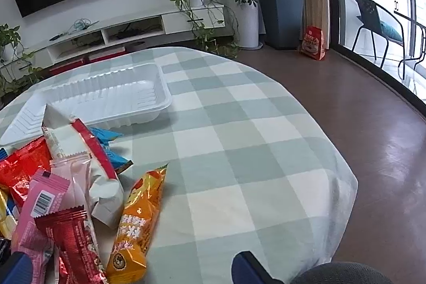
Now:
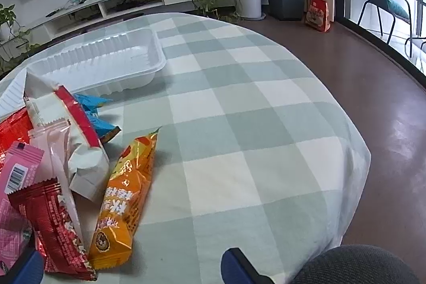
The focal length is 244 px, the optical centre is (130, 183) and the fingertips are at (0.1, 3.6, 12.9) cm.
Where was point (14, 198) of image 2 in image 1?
[41, 221]
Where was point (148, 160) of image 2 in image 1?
[157, 191]
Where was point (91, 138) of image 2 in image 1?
[109, 171]
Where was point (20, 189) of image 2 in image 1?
[47, 214]
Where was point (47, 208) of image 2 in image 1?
[73, 232]
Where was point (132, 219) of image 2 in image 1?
[145, 242]
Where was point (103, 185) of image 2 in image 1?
[119, 213]
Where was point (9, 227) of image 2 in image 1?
[33, 247]
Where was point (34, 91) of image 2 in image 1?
[52, 121]
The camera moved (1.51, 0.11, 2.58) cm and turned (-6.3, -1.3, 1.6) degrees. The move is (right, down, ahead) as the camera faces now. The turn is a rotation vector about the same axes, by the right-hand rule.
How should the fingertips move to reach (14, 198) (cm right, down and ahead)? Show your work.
Match in image 1: (41, 221)
Lens distortion: too large to triangulate
Estimated depth ≈ 14.4 cm
Right of the camera ≈ -7.4 cm
Down from the camera ≈ 0.9 cm
Offset = (right, down, depth) − fingertips = (-7.4, 0.9, 14.4) − (0.1, 3.6, 12.9) = (-7.5, -2.7, 1.5) cm
Is that point where the fingertips would close? no
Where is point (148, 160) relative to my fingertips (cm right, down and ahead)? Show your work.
Match in image 1: (157, 191)
Lens distortion: small
Corrected for the turn = (157, 191) rotated by (6.3, 1.3, -1.6) degrees = (163, 163)
Shift in x = 163 − 148 = 15 px
Pixels from centre = 163 − 130 = 33 px
Depth = (focal length × move right − pixels from centre × move ahead) / shift = (244 × 1.51 − 33 × 2.58) / 15 = (368.44 − 85.14) / 15 = 283.3 / 15 = 18.9 cm
Right of the camera = (x − centre x) × depth / focal length = (148 − 130) × 18.9 / 244 = 1.4 cm
Down from the camera = (y − centre y) × depth / focal length = (160 − 183) × 18.9 / 244 = -1.8 cm
Offset = (right, down, depth) − fingertips = (1.4, -1.8, 18.9) − (0.1, 3.6, 12.9) = (1.3, -5.4, 6.0) cm
Is that point where the fingertips would close? no
